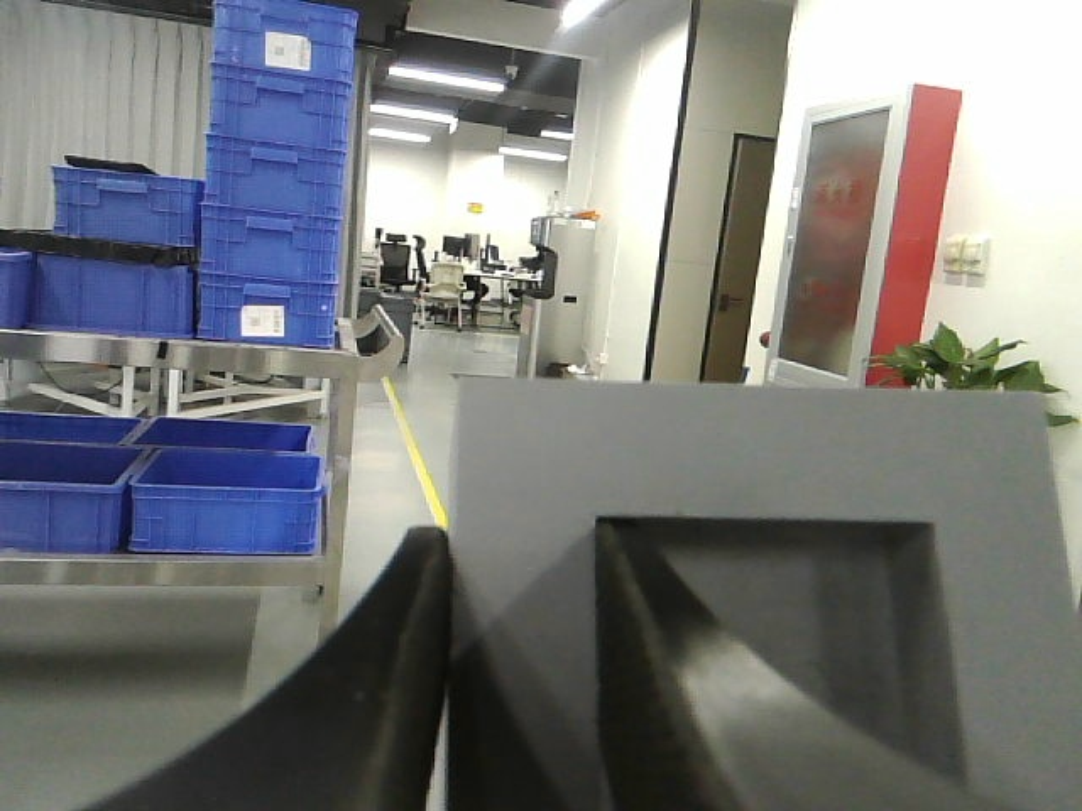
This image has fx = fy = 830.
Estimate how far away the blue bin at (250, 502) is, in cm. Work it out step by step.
Physical span ≈ 40.4 cm
Opposite edges: (132, 499), (319, 504)
Span in pixels = √((319 − 132)² + (504 − 499)²) = 187 px
Depth = focal length × physical span / span in pixels = 830 × 40.4 / 187 = 179.3 cm
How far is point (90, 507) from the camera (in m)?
1.822
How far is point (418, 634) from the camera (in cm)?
8.9
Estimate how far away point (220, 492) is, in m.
1.899
